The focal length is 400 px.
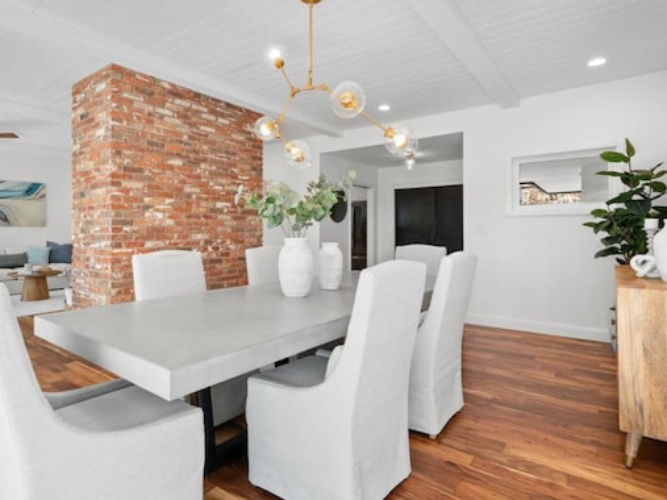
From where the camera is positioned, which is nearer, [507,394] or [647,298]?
[647,298]

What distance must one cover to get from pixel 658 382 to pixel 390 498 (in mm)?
1192

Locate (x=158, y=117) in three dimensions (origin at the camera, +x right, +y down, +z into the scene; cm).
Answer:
(-159, -120, 350)

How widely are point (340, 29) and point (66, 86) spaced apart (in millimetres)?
2797

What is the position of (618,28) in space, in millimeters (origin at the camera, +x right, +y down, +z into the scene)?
(1986, -1551, 2866)

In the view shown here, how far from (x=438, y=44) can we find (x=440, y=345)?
2.34 metres

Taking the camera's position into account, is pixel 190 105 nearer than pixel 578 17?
No

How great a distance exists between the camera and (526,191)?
437cm

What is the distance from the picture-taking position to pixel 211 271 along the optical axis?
13.2 ft

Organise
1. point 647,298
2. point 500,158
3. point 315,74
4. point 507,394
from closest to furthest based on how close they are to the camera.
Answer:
1. point 647,298
2. point 507,394
3. point 315,74
4. point 500,158

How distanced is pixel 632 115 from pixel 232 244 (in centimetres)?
401

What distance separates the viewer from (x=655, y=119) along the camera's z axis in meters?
3.66

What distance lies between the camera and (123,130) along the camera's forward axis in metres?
3.24

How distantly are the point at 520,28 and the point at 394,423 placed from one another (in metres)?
2.75

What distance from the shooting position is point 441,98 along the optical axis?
166 inches

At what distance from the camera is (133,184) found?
10.9 ft

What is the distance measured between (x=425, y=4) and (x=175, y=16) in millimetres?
1604

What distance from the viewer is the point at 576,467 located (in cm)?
184

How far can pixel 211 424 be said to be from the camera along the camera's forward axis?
5.72 ft

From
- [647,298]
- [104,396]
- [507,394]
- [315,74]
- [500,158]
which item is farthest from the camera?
[500,158]

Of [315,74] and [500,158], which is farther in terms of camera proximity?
[500,158]

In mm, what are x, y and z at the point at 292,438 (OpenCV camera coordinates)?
(-147, 663, 1406)

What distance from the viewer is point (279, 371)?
1664 millimetres
